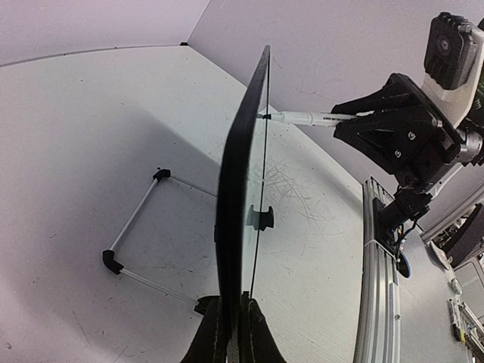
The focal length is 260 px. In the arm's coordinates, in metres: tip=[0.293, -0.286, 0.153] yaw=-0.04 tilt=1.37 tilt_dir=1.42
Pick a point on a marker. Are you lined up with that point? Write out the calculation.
Marker: pixel (302, 118)
Where the gripper would land, going straight down: (150, 356)
Gap right in the image: about 0.027 m
Gap up in the image: about 0.117 m
Image right, in the arm's axes = (cos(yaw), sin(yaw)) = (cos(-0.04), sin(-0.04)) = (0.999, -0.040)
Image up, in the arm's axes = (-sin(yaw), cos(yaw)) = (0.040, 0.999)
Move = gap right * image right + gap up * image up = 0.027 * (0.999, -0.040) + 0.117 * (0.040, 0.999) = (0.032, 0.116) m
Goal = tip + move = (0.293, -0.286) + (0.032, 0.116) = (0.325, -0.170) m
Distance to move = sqrt(0.032^2 + 0.116^2) = 0.120 m
Lined up (within 0.02 m)? 0.120 >= 0.02, so no
